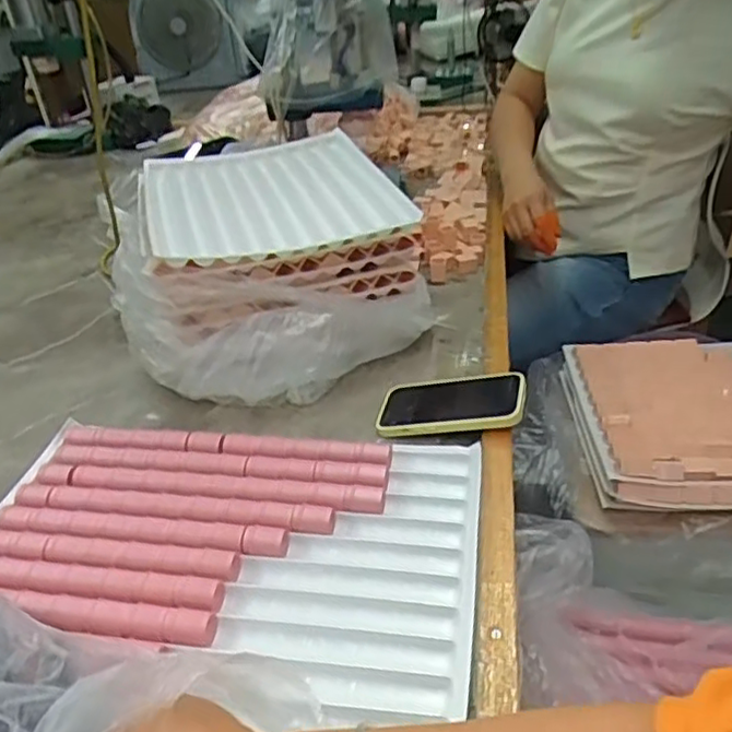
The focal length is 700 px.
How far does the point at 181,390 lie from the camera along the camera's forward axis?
0.788 m

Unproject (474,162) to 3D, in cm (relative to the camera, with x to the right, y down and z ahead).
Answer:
(21.6, -40.4, 138.4)

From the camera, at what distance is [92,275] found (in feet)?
3.732

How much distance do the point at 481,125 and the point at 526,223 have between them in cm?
78.3

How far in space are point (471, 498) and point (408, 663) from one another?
171 mm

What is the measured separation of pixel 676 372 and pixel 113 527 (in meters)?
0.818

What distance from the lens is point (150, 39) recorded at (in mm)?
2343

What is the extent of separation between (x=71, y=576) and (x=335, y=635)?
228 mm

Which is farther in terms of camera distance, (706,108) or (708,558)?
(706,108)

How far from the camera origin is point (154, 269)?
0.751 meters

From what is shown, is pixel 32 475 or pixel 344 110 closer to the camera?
pixel 32 475

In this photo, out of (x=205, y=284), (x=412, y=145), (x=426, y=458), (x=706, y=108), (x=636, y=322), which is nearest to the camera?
(x=426, y=458)

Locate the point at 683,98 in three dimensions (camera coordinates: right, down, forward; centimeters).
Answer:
(47.1, -39.6, 103.6)

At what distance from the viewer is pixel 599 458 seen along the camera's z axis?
917mm

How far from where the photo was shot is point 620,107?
1073mm

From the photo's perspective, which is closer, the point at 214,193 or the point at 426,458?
the point at 426,458

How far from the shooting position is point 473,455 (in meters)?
0.672

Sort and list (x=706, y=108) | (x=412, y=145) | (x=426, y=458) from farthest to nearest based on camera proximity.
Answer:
(x=412, y=145) → (x=706, y=108) → (x=426, y=458)

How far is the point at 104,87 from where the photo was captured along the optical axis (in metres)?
1.744

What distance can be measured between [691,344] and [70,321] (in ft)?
3.095

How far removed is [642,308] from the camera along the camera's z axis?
3.974ft

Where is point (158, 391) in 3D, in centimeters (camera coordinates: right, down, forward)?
(-24.1, 3.0, 81.3)

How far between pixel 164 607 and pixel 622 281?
92.2cm
